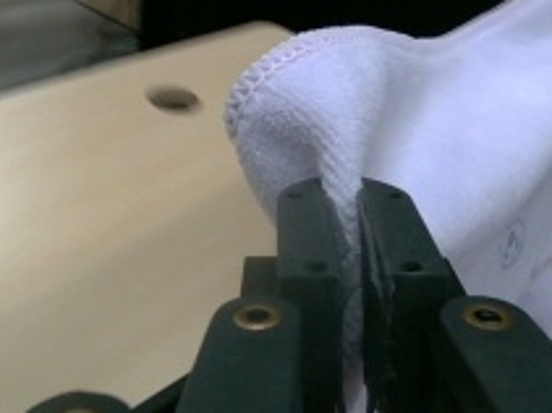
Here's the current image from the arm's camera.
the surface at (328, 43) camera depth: 14.2cm
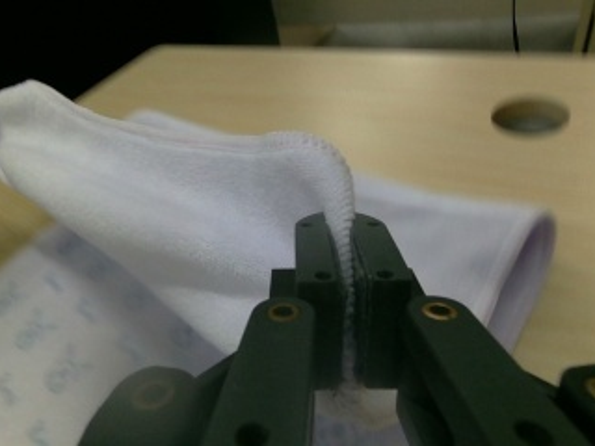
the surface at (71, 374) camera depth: 23.7cm
